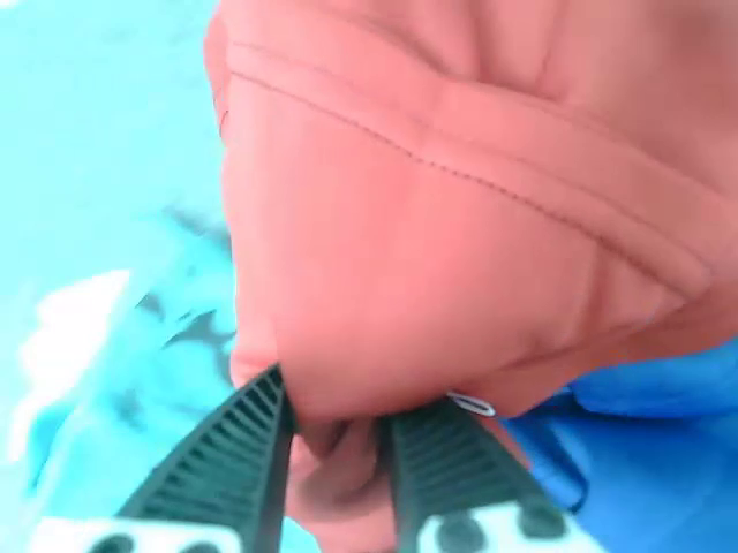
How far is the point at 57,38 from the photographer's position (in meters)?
0.380

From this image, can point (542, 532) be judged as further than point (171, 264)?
No

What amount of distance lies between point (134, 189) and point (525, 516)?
335 millimetres

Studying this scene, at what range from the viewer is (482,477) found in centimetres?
8.6

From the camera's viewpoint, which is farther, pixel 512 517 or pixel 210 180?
pixel 210 180

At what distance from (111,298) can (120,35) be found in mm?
182

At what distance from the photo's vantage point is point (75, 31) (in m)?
0.374

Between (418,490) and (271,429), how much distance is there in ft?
0.101

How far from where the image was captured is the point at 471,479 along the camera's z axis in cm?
8.6

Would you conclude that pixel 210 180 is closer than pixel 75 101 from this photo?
Yes

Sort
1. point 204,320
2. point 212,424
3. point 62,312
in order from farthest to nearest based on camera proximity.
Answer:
point 62,312
point 204,320
point 212,424

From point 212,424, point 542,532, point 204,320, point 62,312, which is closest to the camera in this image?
point 542,532

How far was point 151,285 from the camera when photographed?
0.328m

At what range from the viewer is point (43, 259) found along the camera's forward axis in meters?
0.366

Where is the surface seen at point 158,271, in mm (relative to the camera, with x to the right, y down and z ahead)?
(-131, -4, 329)

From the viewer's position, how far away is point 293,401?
0.372ft

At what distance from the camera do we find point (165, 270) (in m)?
0.325

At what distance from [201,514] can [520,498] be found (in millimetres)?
49

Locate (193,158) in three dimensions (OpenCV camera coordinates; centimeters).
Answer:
(-11.1, -7.6, 33.2)

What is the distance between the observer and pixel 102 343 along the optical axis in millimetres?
338

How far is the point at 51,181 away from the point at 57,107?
2.12 inches

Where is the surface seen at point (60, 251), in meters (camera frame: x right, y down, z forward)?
(-0.212, -0.018, 0.361)

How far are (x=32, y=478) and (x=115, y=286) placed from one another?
5.58 inches
